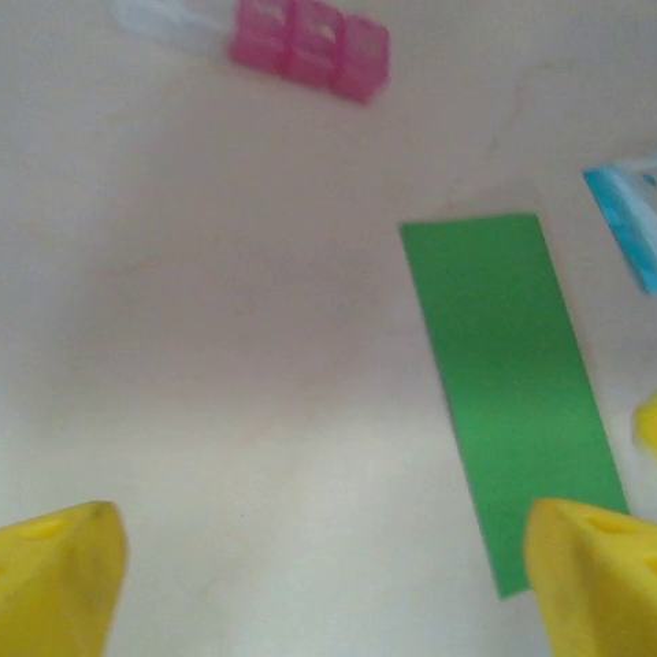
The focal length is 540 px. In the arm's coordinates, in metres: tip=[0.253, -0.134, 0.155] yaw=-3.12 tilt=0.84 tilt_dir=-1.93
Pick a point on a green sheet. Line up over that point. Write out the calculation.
Green sheet: pixel (531, 441)
Spot straight below the gripper: (189, 515)
Gap right in the image ≈ 0.179 m
Gap up in the image ≈ 0.036 m
Image right, in the arm's axes = (cos(yaw), sin(yaw)) = (cos(-3.12), sin(-3.12)) = (-1.000, -0.022)
Image up, in the arm's axes = (-sin(yaw), cos(yaw)) = (0.022, -1.000)
Move = gap right × image right + gap up × image up = 0.179 × (-1.000, -0.022) + 0.036 × (0.022, -1.000) = (-0.178, -0.040) m
Target = tip + move = (0.253, -0.134) + (-0.178, -0.040) = (0.075, -0.174) m
Distance to move = √((-0.178)² + (-0.040)²) = 0.182 m
Lined up before the move (within 0.02 m)? 0.182 ≥ 0.02, so no
